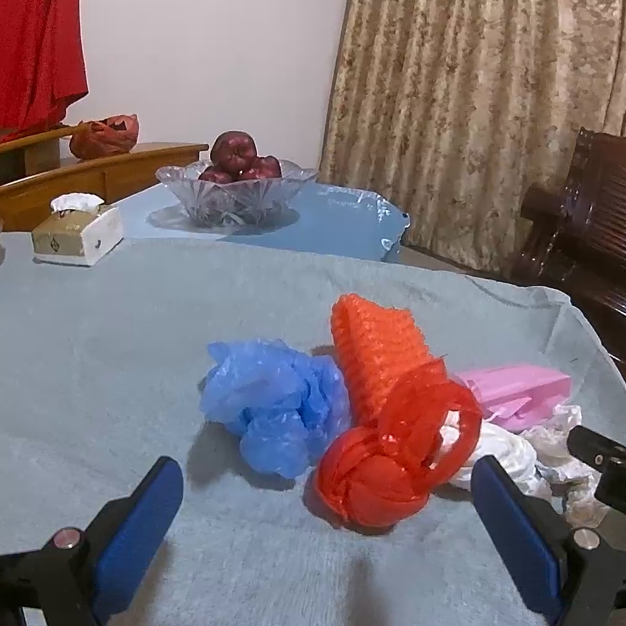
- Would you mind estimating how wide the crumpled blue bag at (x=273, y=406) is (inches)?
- 3.2 inches
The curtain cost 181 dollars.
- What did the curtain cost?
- 181 dollars
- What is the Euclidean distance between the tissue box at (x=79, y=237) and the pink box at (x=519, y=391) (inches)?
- 19.1 inches
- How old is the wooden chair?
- I can't tell its age from the photo.
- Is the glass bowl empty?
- No, it has dark red fruit in it.
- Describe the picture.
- A robot gripper faces a cloth-covered surface with several colourful crumpled items on it, with a tissue box, a bowl of fruit, a curtain and wooden furniture behind.
